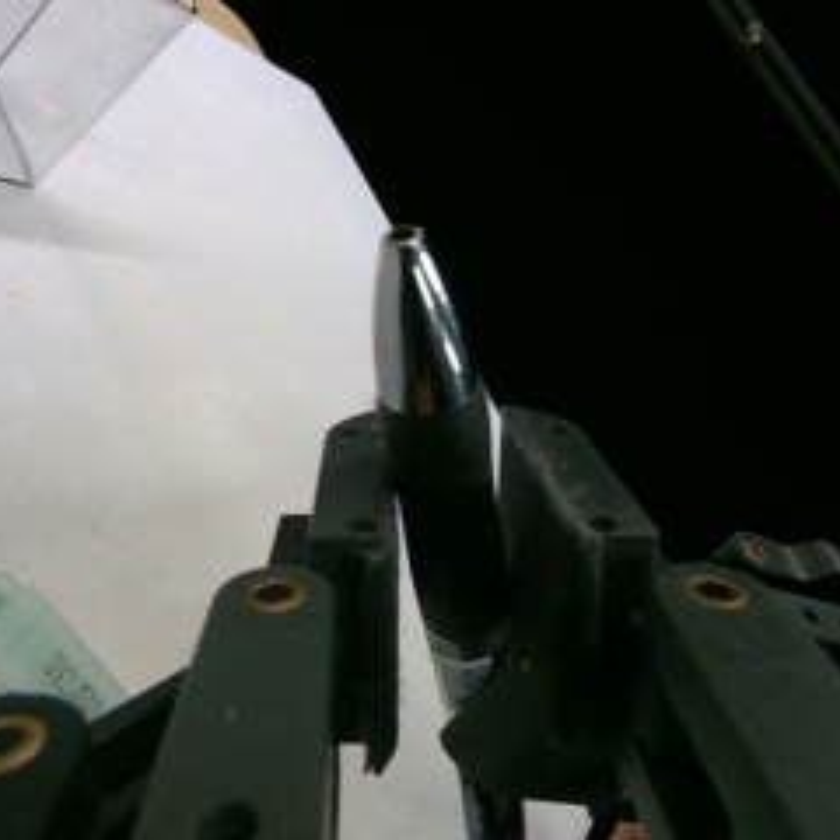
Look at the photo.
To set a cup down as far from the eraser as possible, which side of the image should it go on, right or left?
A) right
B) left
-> A
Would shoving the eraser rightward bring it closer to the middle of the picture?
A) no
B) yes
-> B
